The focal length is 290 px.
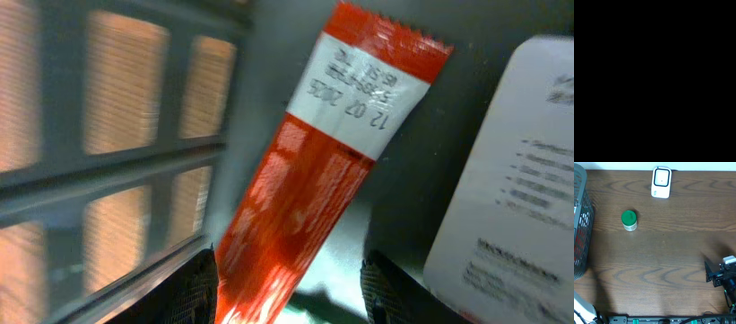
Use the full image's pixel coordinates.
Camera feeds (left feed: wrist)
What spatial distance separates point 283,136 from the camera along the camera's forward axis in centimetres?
9.0

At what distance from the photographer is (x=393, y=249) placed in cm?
9.3

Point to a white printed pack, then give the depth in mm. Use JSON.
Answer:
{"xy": [507, 171], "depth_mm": 62}

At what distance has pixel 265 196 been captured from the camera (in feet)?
0.31

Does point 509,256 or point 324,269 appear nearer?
point 509,256

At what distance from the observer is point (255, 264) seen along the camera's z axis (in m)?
0.10

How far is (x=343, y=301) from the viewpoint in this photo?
0.334ft

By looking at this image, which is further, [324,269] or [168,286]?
[324,269]

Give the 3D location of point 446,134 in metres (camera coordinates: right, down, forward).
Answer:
(0.045, -0.007, 0.083)

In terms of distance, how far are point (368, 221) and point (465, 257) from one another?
32 millimetres

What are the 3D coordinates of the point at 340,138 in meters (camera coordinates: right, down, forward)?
(0.015, -0.006, 0.085)

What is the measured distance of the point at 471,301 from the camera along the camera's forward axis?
0.07 m

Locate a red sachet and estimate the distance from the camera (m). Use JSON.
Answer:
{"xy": [309, 198], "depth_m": 0.090}

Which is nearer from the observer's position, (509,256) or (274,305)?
(509,256)

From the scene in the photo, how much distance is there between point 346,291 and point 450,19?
9.0cm

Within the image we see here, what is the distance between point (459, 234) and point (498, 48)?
0.05 meters

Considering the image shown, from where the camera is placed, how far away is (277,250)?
0.310 feet

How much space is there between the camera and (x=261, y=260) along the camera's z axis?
0.315ft
